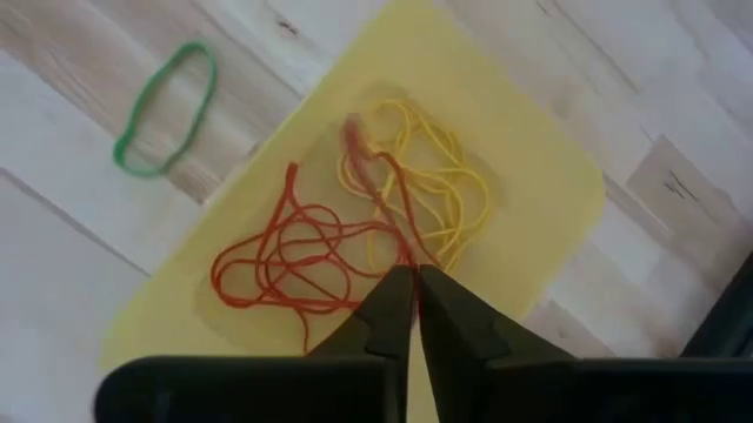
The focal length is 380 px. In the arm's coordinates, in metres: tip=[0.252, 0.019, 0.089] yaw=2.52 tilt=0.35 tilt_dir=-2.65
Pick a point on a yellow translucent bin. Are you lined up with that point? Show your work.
Yellow translucent bin: at (414, 60)
Spot straight below the gripper: (365, 237)
Gap right in the picture ≈ 0.029 m
Gap up in the picture ≈ 0.101 m
Picture right, in the arm's axes = (cos(yaw), sin(yaw)) = (cos(2.52), sin(2.52)) = (-0.813, 0.582)
Picture up, in the arm's axes = (-sin(yaw), cos(yaw)) = (-0.582, -0.813)
Move = gap right * picture right + gap up * picture up = 0.029 * (-0.813, 0.582) + 0.101 * (-0.582, -0.813) = (-0.082, -0.065) m
New position = tip + move = (0.252, 0.019) + (-0.082, -0.065) = (0.170, -0.046) m
Distance to move = sqrt((-0.082)^2 + (-0.065)^2) = 0.105 m
Lined up (within 0.02 m)? 0.105 >= 0.02, so no
